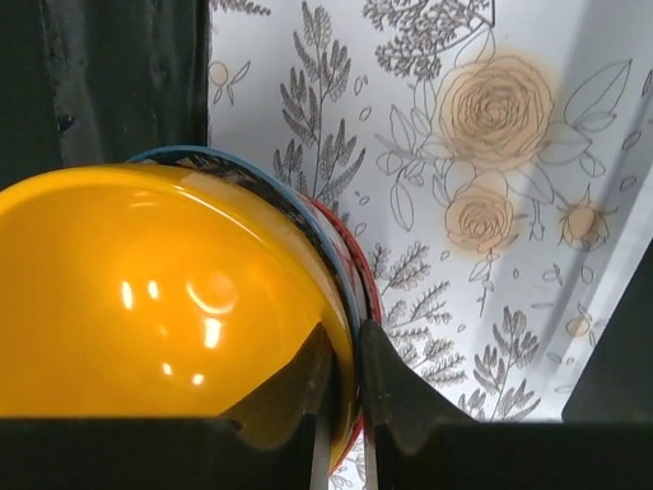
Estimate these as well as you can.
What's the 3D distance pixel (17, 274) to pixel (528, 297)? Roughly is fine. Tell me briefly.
Estimated: 7 inches.
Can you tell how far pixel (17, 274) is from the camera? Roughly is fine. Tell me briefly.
Roughly 5 inches from the viewpoint.
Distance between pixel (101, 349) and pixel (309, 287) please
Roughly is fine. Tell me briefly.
Just about 3 inches.
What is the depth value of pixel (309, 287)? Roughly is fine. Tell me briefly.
Maybe 4 inches.
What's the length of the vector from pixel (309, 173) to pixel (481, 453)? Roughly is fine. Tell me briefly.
Estimated: 7 inches.
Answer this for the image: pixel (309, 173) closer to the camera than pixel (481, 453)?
no
